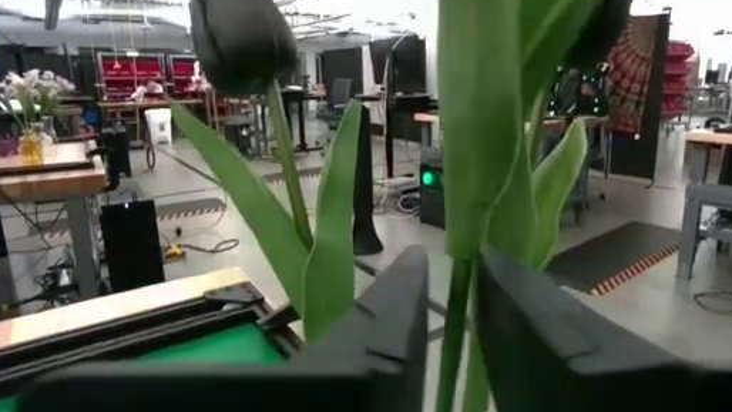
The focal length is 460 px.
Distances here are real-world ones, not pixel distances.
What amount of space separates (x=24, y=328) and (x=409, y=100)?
3.703 metres

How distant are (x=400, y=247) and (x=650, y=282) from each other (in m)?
1.554

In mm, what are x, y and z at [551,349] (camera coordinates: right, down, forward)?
(26, 20, 62)

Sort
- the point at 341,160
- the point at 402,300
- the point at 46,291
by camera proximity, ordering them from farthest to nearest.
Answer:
1. the point at 46,291
2. the point at 341,160
3. the point at 402,300

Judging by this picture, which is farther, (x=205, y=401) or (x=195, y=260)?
(x=195, y=260)

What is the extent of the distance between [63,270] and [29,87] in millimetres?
835

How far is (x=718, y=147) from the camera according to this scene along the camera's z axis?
2.360m

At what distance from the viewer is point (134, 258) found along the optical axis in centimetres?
234.7

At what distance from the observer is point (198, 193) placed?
4713 mm

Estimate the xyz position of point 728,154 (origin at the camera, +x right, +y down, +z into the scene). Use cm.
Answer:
(198.0, -27.8, 235.9)

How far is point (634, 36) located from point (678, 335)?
3349mm

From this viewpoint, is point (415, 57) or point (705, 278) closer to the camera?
point (705, 278)

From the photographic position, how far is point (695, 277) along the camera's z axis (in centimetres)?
258.8

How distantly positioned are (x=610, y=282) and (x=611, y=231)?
2.967 ft

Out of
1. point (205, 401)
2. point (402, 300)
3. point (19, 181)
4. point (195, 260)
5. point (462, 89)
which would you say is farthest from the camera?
point (195, 260)

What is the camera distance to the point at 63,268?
2.222 metres

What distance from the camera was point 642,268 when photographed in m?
2.730

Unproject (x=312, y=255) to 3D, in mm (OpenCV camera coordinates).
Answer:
(-18, 17, 160)

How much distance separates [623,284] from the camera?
2.553m

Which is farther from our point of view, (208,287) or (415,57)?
(415,57)

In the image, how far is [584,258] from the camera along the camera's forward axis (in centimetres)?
288.3

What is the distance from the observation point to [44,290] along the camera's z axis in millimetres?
2071

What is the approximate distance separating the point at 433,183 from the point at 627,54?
2.524 m
